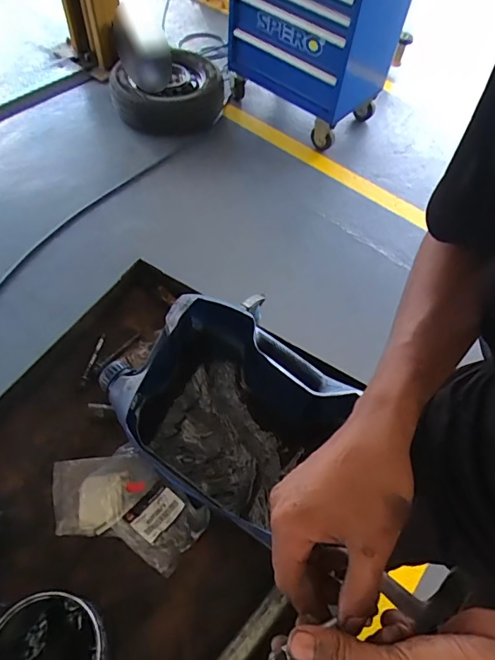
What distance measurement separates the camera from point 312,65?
2361 millimetres

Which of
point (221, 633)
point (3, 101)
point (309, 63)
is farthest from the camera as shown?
point (309, 63)

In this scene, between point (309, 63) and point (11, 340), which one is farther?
point (309, 63)

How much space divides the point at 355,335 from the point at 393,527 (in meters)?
1.90

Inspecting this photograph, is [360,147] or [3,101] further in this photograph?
[360,147]

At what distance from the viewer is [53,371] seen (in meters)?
0.61

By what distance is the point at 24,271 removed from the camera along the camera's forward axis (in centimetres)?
170.1

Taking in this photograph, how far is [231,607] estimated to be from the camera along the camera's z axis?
512mm

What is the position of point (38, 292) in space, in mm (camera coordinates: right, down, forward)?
(-828, -147, 1765)

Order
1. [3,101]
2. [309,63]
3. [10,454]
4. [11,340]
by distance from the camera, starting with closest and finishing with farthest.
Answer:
[10,454]
[11,340]
[3,101]
[309,63]

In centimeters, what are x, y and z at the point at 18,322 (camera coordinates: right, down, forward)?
(-83.6, -2.7, 162.7)

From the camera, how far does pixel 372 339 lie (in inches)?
84.53

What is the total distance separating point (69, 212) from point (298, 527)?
2.17 metres

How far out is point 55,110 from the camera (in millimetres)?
2229

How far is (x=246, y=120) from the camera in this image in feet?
8.81

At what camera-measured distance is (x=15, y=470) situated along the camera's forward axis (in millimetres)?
560

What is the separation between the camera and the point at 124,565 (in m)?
0.52

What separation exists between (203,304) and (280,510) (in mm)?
349

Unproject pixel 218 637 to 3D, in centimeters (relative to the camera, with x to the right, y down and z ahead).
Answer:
(-3.3, 34.3, 49.7)

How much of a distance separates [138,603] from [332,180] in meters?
2.15

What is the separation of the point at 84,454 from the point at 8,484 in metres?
0.09

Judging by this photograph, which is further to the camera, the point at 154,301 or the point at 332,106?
the point at 332,106

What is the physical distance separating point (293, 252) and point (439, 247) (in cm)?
163.7
